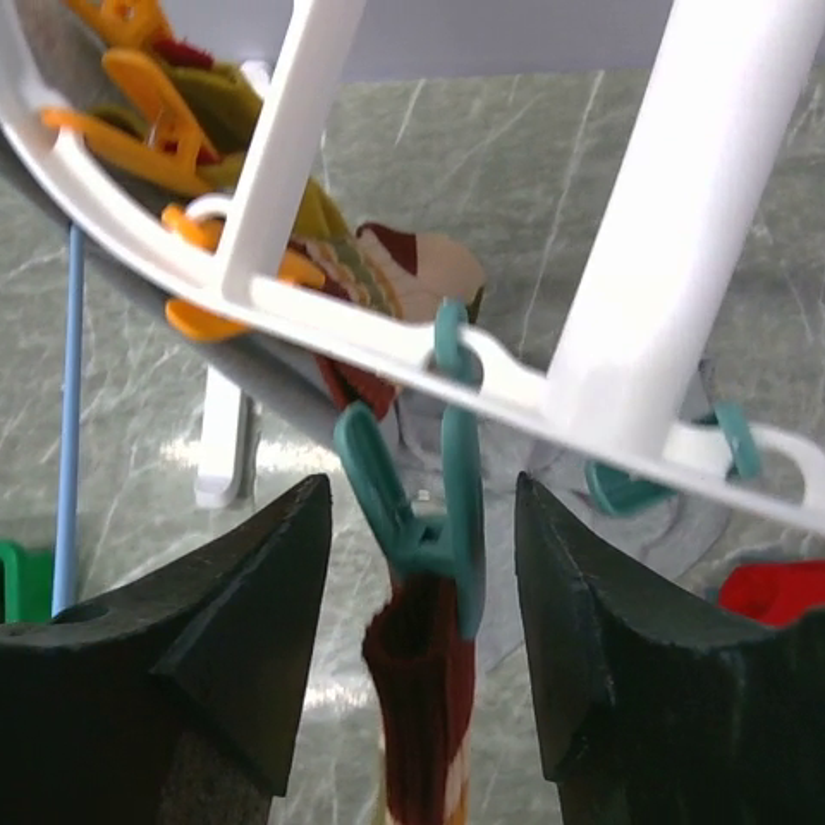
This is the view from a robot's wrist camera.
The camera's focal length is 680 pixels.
Measured at the fingertips, my distance to the orange clip @ (129,24) is 16.1 cm.
The side offset from the fingertips to the teal clip @ (442,545) works out to 0.5 cm to the right.
